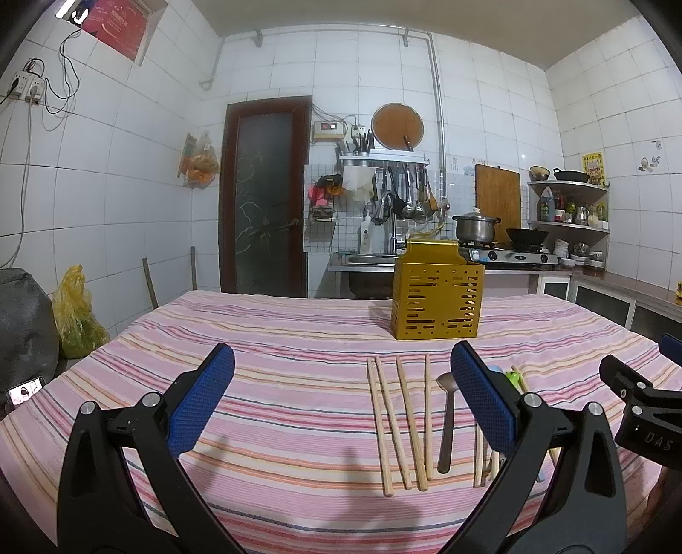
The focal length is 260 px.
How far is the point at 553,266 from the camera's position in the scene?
4.198ft

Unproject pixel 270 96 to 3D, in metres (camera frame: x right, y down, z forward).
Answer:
(-0.514, -1.280, 1.564)

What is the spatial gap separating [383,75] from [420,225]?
46.10 inches

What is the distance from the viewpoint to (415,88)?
154.9 cm

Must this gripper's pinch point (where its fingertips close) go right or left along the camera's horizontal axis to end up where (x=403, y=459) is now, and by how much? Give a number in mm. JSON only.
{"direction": "right", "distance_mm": 51}

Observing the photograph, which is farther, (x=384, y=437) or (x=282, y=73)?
(x=282, y=73)

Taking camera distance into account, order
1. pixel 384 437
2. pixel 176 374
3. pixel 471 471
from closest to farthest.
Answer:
1. pixel 471 471
2. pixel 384 437
3. pixel 176 374

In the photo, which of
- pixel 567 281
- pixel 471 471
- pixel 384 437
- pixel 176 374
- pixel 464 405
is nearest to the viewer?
pixel 471 471

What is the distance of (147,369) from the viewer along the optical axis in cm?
25.8

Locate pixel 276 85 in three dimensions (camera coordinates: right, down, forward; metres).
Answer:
(-0.477, -1.377, 1.548)

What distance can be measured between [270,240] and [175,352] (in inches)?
59.43

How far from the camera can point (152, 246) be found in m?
1.274

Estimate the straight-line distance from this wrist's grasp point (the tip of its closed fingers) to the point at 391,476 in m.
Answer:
0.132

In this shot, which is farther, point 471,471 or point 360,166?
point 360,166

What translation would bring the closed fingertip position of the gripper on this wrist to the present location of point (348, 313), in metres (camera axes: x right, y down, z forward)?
(0.016, 0.051, 0.405)

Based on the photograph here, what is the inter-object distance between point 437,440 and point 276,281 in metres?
1.711

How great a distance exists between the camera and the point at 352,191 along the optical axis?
152.5 centimetres

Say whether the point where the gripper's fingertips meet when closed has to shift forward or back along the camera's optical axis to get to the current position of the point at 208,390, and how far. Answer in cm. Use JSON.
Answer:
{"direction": "back", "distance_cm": 5.2}

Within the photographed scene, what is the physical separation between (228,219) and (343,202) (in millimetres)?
823

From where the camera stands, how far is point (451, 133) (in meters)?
1.605

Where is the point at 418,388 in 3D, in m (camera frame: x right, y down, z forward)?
(0.091, 0.137, 0.278)

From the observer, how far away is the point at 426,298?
0.411 metres

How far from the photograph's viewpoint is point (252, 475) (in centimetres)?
14.9

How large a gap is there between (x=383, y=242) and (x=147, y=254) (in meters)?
1.485

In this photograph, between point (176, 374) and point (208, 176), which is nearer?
point (176, 374)

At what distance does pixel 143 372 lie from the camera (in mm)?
250

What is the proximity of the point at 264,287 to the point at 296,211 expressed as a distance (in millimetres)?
587
